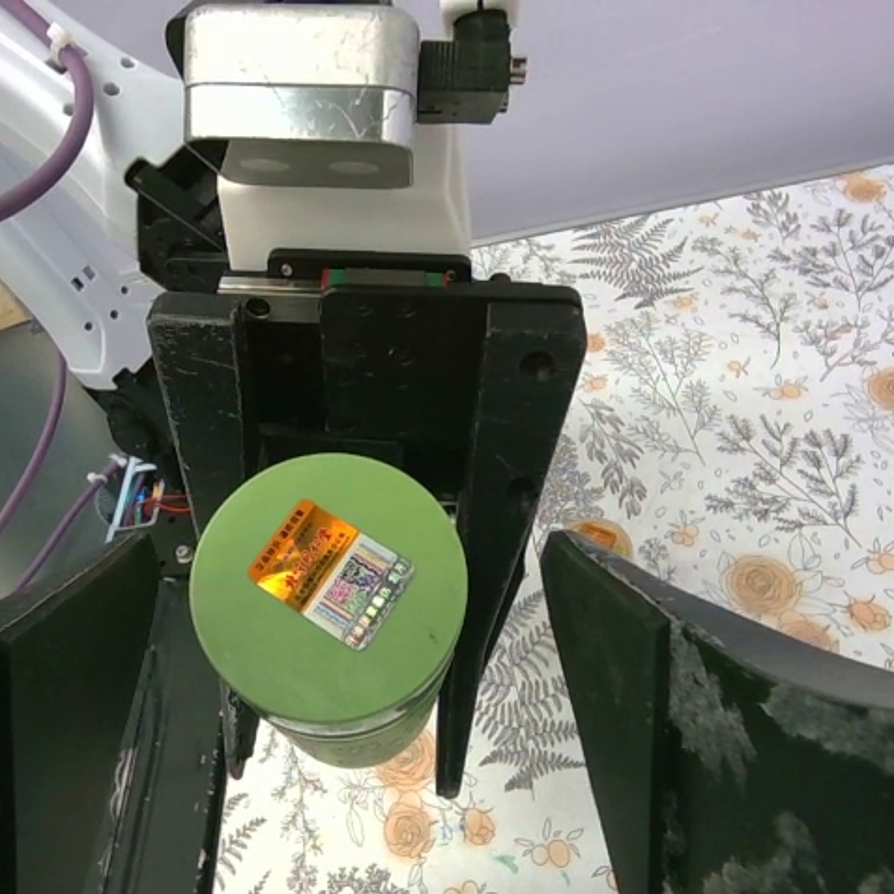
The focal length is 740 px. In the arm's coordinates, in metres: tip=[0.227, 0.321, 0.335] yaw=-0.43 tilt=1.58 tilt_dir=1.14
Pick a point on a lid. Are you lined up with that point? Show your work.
Lid: at (277, 659)
Where the gripper would land if lowered straight down: (500, 877)
Gap right in the picture ≈ -0.008 m
Gap up in the picture ≈ -0.028 m, ignoring height (the point only appears above the landing spot because of the viewpoint)
Picture right, in the arm's axes = (cos(yaw), sin(yaw)) = (cos(-0.43), sin(-0.43)) = (0.909, -0.417)
Picture up, in the arm's axes = (-sin(yaw), cos(yaw)) = (0.417, 0.909)
Move = gap right × picture right + gap up × picture up = -0.008 × (0.909, -0.417) + (-0.028) × (0.417, 0.909) = (-0.019, -0.022) m
New position = tip + move = (0.227, 0.321) + (-0.019, -0.022) = (0.208, 0.299) m
Length of the move = √((-0.019)² + (-0.022)²) = 0.029 m
Lined up (within 0.02 m)? 0.029 ≥ 0.02, so no
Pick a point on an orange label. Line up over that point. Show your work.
Orange label: at (311, 541)
Where the gripper would land if lowered straight down: (500, 877)
Gap right in the picture ≈ -0.002 m
Gap up in the picture ≈ -0.008 m, ignoring height (the point only appears above the landing spot because of the viewpoint)
Picture right, in the arm's axes = (cos(yaw), sin(yaw)) = (cos(-0.43), sin(-0.43)) = (0.909, -0.417)
Picture up, in the arm's axes = (-sin(yaw), cos(yaw)) = (0.417, 0.909)
Move = gap right × picture right + gap up × picture up = -0.002 × (0.909, -0.417) + (-0.008) × (0.417, 0.909) = (-0.005, -0.006) m
New position = tip + move = (0.227, 0.321) + (-0.005, -0.006) = (0.222, 0.315) m
Length of the move = √((-0.005)² + (-0.006)²) = 0.008 m
Lined up before moving (within 0.02 m)? 0.008 < 0.02, so yes
